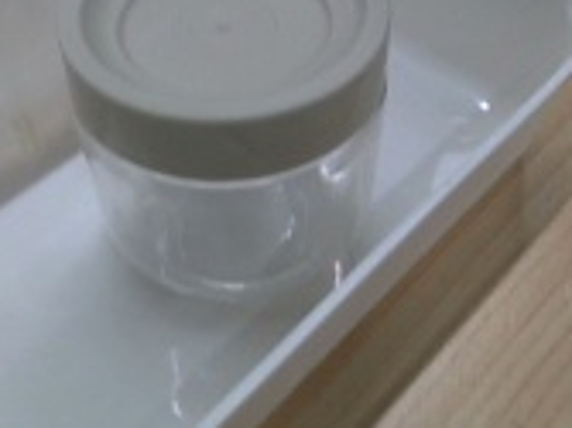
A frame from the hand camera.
Next, the distance between the point at (385, 330) and the beige lid at (220, 35). It may not be in the frame, in which case answer "can't see it".

Just about 103 millimeters.

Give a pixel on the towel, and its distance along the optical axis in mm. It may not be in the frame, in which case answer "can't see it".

can't see it

